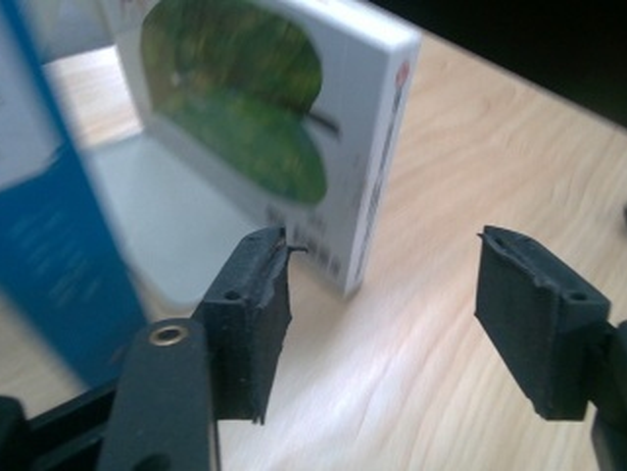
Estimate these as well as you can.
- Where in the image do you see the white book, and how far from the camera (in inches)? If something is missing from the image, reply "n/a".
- (316, 126), 6 inches
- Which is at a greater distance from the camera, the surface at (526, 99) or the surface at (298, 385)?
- The surface at (526, 99).
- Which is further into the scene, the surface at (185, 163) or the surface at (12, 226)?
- The surface at (185, 163).
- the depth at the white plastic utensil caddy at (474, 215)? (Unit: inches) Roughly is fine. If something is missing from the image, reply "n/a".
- n/a
